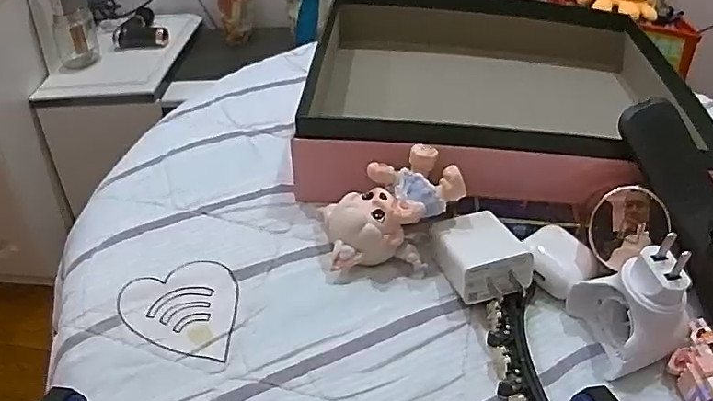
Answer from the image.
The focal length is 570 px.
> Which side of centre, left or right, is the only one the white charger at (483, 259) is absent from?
left
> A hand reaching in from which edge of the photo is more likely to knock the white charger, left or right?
right
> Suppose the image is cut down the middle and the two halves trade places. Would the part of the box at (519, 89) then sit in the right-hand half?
no
